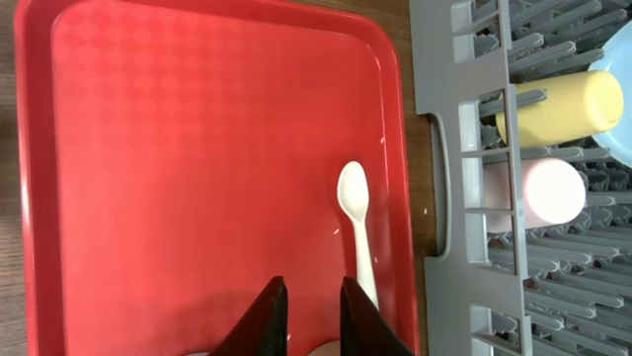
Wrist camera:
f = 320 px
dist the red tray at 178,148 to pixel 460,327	30.1 centimeters
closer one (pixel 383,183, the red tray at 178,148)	the red tray at 178,148
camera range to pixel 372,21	31.0 centimeters
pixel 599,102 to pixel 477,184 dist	12.6 centimeters
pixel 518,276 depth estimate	25.3 centimeters
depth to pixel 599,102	27.9 centimeters
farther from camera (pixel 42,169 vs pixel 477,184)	pixel 477,184
